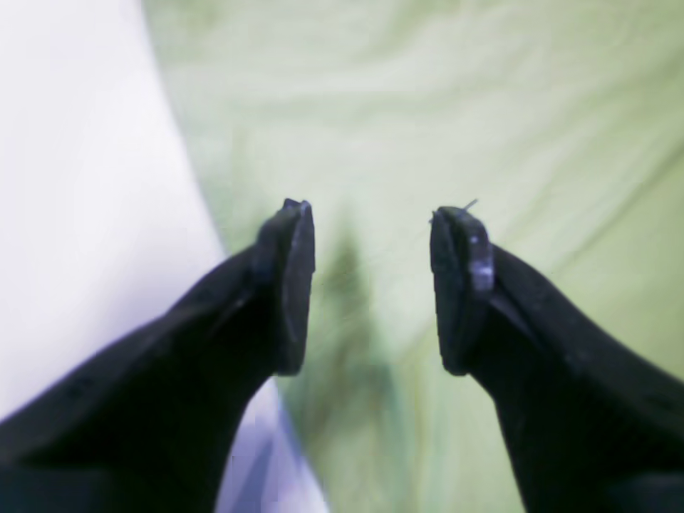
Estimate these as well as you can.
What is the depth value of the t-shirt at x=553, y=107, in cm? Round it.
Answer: 22 cm
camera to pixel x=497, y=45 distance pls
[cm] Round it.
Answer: 22 cm
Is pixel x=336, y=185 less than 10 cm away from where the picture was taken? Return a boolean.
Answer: false
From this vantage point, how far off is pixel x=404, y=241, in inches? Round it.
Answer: 8 in
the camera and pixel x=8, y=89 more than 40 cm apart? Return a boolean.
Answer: false
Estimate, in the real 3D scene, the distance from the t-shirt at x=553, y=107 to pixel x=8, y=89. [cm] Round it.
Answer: 28 cm
